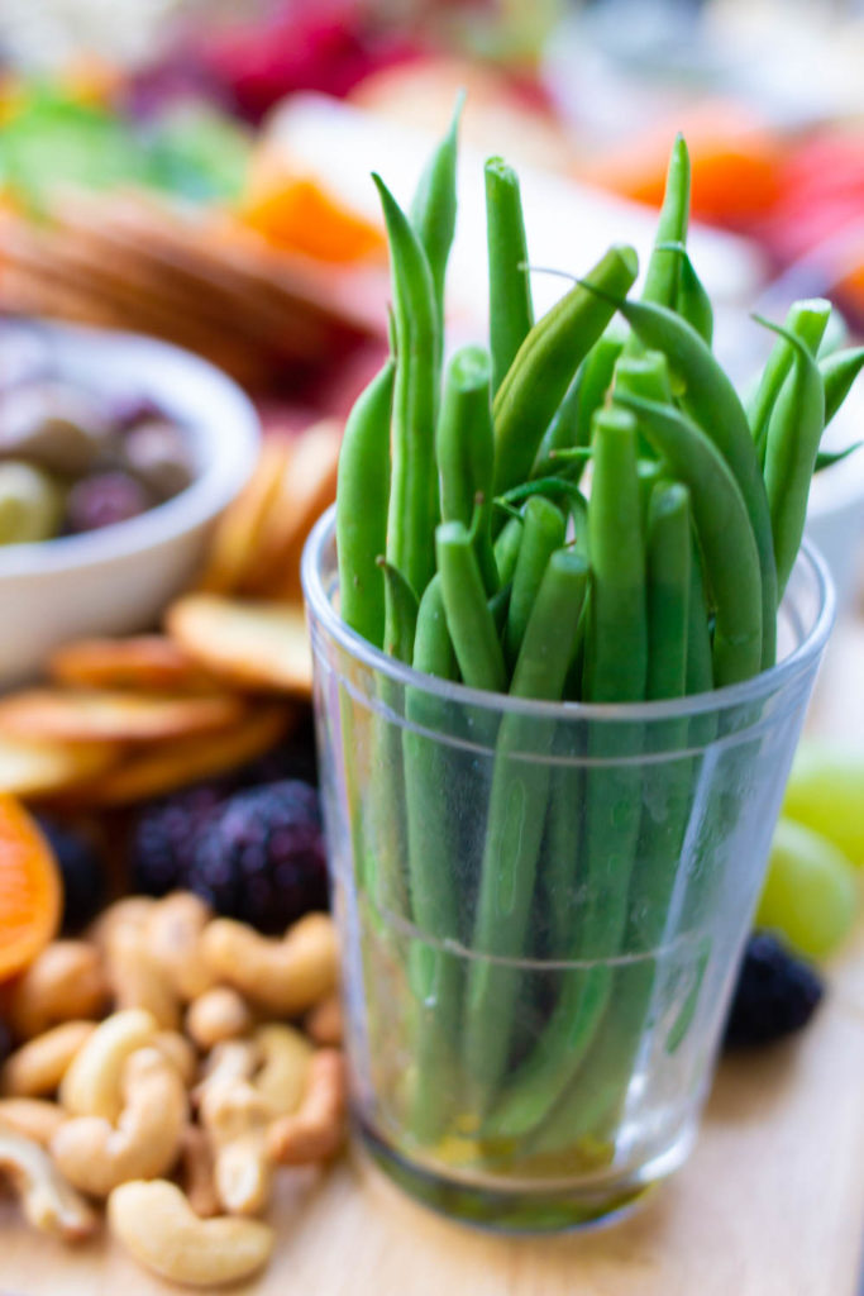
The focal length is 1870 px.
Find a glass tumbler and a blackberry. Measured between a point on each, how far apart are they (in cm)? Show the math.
Glass tumbler: pixel (542, 909), depth ≈ 26.0 cm
Blackberry: pixel (263, 856), depth ≈ 33.3 cm
Offset across the image ≈ 4.5 cm
Depth offset = 33.3 - 26.0 = 7.3 cm
Straight-line distance = √(offset across the image² + depth offset²) = √(4.5² + 7.3²) = 8.6 cm
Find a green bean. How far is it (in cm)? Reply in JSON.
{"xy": [601, 784], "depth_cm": 24.9}
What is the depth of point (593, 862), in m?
0.254
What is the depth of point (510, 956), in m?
0.264
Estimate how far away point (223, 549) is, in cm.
40.0
